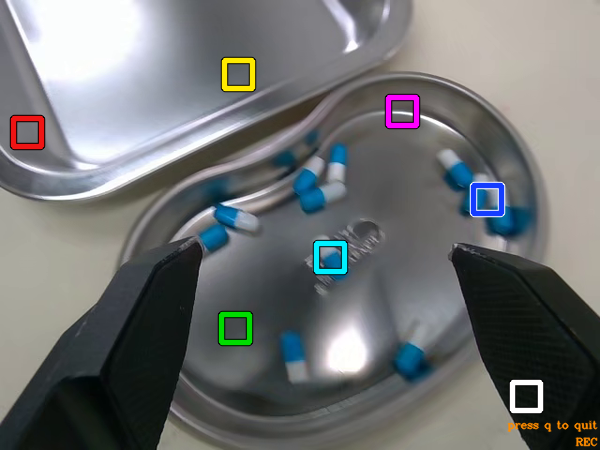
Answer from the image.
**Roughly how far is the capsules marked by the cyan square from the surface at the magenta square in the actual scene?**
83 mm

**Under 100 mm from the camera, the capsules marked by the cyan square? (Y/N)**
N

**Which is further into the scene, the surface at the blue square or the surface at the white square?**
the surface at the blue square

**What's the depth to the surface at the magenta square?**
179 mm

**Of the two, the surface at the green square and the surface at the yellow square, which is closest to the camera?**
the surface at the green square

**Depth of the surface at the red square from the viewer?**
167 mm

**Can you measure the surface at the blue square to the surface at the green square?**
125 mm

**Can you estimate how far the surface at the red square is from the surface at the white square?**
210 mm

